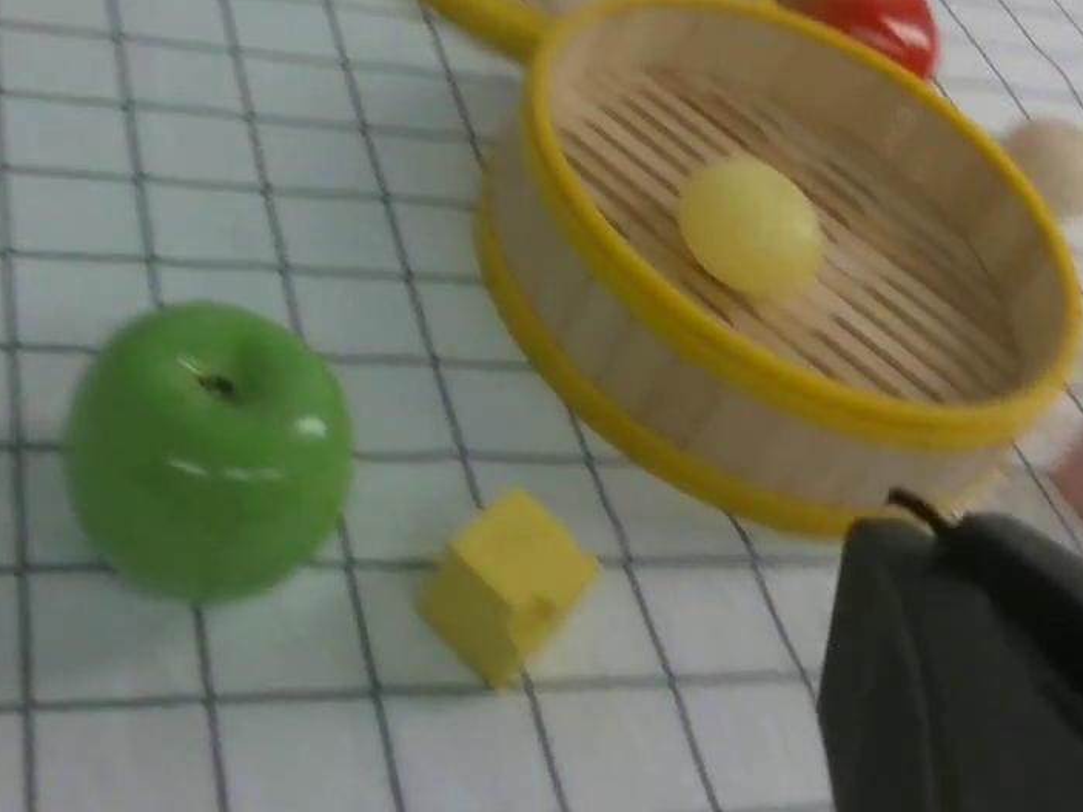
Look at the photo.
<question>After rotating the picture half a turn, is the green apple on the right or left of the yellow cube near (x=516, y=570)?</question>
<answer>right</answer>
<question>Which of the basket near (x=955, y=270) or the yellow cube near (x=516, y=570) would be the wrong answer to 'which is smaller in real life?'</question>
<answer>the basket</answer>
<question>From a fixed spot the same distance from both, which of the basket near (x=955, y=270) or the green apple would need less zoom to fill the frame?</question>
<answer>the basket</answer>
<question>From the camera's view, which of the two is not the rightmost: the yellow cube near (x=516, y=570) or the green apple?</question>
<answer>the green apple</answer>
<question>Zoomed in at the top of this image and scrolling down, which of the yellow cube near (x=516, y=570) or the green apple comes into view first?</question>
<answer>the green apple</answer>
